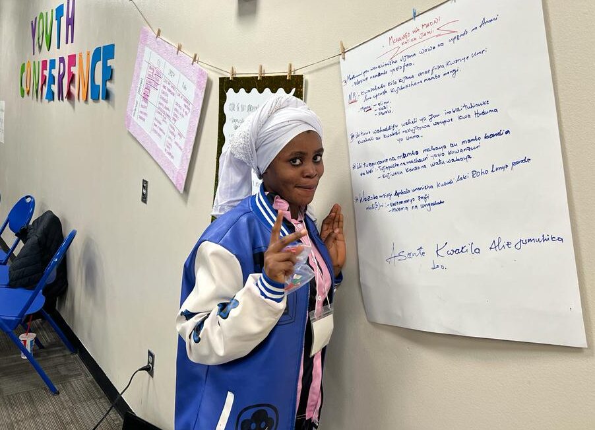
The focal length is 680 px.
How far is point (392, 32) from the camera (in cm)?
155.9
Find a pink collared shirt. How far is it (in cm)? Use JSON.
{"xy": [320, 302], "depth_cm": 160.5}
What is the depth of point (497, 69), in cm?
136.3
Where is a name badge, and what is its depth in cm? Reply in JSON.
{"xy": [321, 328], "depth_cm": 161.4}
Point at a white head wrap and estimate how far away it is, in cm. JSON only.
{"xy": [259, 146], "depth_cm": 154.6}
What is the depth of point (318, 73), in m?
1.774
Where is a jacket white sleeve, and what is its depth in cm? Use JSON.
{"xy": [226, 308], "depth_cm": 143.7}
